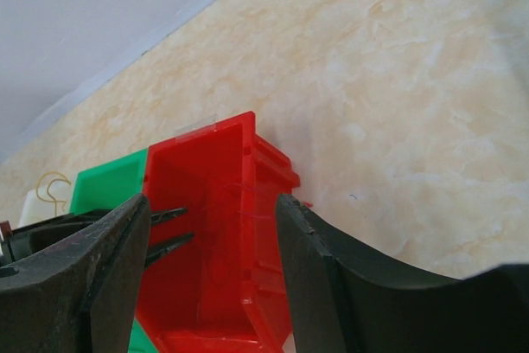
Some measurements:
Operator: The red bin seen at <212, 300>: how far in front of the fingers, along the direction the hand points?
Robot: 1.2 inches more.
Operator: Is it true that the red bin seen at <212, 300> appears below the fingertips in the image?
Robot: Yes.
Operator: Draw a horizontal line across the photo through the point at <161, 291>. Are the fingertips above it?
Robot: Yes.
